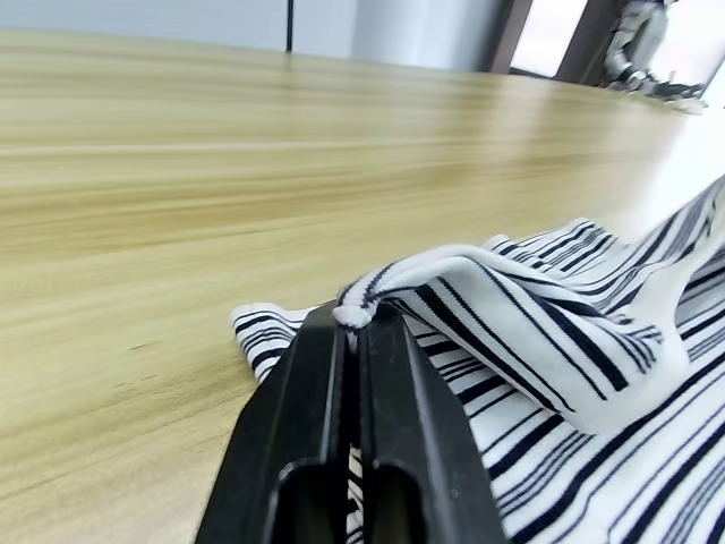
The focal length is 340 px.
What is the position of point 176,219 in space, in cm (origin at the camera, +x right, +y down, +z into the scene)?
(-11.4, -4.3, 20.8)

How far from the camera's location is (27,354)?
0.13m

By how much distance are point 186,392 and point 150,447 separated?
0.067 feet

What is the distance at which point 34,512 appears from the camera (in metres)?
0.09

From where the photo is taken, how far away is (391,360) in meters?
0.07

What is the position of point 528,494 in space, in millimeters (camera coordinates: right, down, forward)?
(52, 65, 109)

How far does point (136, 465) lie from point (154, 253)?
11.2 cm

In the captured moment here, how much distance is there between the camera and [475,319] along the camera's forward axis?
0.10 metres

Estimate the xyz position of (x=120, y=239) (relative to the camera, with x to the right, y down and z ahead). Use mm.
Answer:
(-131, -27, 185)

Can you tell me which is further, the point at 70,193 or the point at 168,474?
the point at 70,193

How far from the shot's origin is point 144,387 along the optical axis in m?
0.13

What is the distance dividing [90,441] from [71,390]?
0.074 ft

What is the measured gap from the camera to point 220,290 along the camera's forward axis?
0.17m

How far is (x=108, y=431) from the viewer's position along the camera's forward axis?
113 mm

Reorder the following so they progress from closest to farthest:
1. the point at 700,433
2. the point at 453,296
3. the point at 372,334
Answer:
the point at 372,334, the point at 453,296, the point at 700,433

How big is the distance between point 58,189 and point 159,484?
0.667 ft

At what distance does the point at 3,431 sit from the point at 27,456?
0.01 meters

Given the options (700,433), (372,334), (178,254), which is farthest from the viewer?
(178,254)

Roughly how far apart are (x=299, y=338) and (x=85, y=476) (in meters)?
0.09

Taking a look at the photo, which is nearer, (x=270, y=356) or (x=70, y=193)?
(x=270, y=356)

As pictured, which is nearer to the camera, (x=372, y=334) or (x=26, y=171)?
(x=372, y=334)

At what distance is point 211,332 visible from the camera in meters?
0.15

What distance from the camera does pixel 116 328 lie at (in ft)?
0.47
